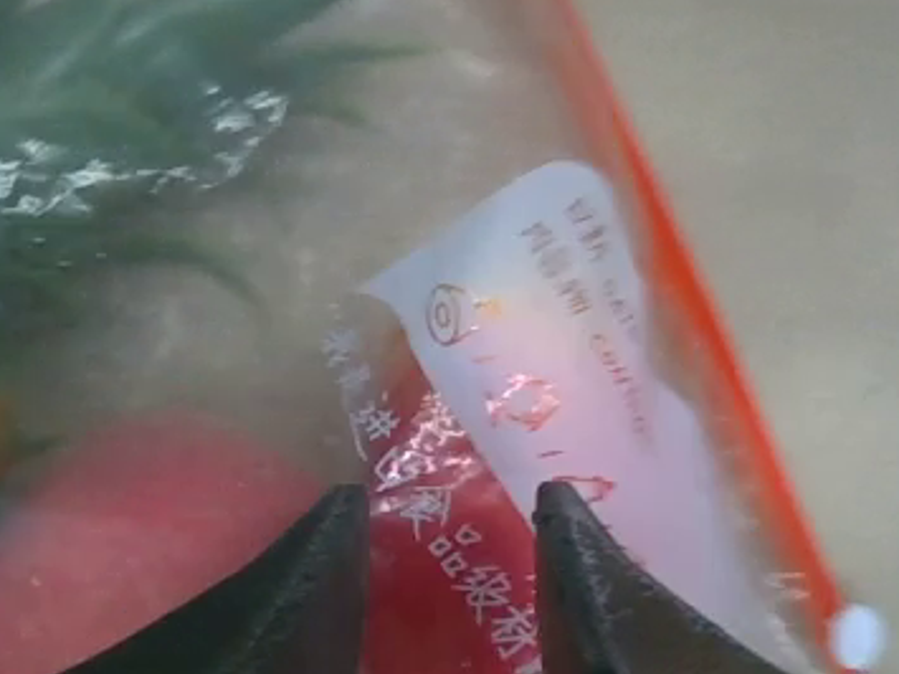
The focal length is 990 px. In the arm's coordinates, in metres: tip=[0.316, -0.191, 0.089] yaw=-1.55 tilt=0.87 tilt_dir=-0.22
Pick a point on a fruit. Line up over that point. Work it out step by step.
Fruit: at (155, 508)
Where the gripper would land: (431, 491)
Gap right in the image ~ -0.043 m
Gap up in the image ~ -0.003 m
Image right, in the arm's axes = (cos(yaw), sin(yaw)) = (cos(-1.55), sin(-1.55)) = (0.021, -1.000)
Image up, in the arm's axes = (-sin(yaw), cos(yaw)) = (1.000, 0.021)
Move = gap right * image right + gap up * image up = -0.043 * (0.021, -1.000) + (-0.003) * (1.000, 0.021) = (-0.004, 0.043) m
New position = tip + move = (0.316, -0.191) + (-0.004, 0.043) = (0.312, -0.148) m
Distance to move = sqrt((-0.004)**2 + 0.043**2) = 0.043 m
Lined up to begin with (within 0.02 m)? 0.043 >= 0.02, so no
